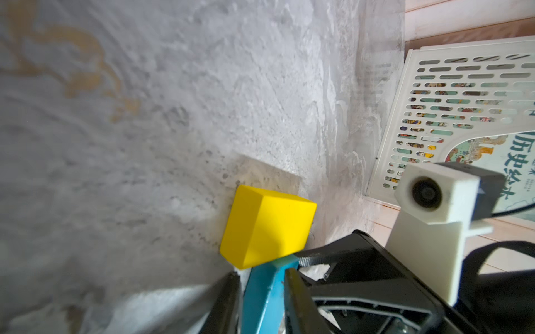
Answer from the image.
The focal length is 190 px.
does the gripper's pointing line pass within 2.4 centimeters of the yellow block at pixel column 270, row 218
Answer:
No.
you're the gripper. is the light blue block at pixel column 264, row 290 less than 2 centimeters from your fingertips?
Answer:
Yes.
